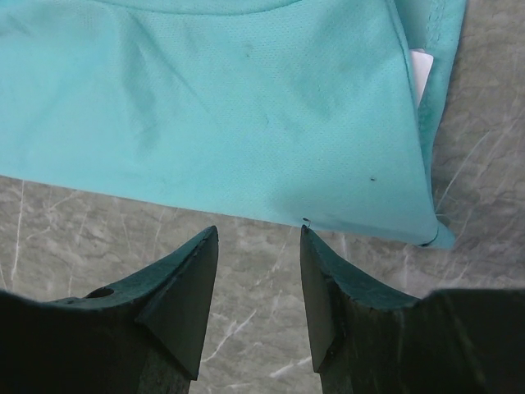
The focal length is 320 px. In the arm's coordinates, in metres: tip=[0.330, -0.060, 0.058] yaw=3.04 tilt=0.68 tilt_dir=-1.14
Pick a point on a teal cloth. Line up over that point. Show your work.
Teal cloth: pixel (265, 110)
Going straight down, the gripper lands at: (285, 210)
Offset right in the image ≈ -0.012 m
Offset up in the image ≈ 0.054 m
Image right, in the arm's axes = (cos(yaw), sin(yaw)) = (cos(3.04), sin(3.04)) = (-0.995, 0.101)
Image up, in the arm's axes = (-sin(yaw), cos(yaw)) = (-0.101, -0.995)
Move = offset right × image right + offset up × image up = -0.012 × (-0.995, 0.101) + 0.054 × (-0.101, -0.995) = (0.006, -0.055) m
Goal = tip + move = (0.330, -0.060) + (0.006, -0.055) = (0.336, -0.115) m
Distance to move = √(0.006² + (-0.055)²) = 0.055 m
Lined up before moving (within 0.02 m)? 0.055 ≥ 0.02, so no
